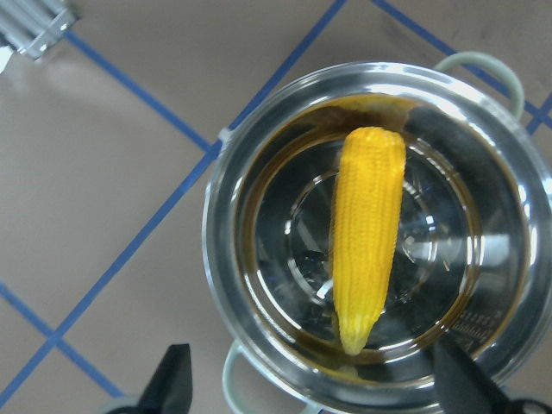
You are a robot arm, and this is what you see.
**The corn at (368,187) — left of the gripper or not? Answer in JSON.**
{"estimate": false}

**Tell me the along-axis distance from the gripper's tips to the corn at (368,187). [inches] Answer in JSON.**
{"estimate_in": 5.5}

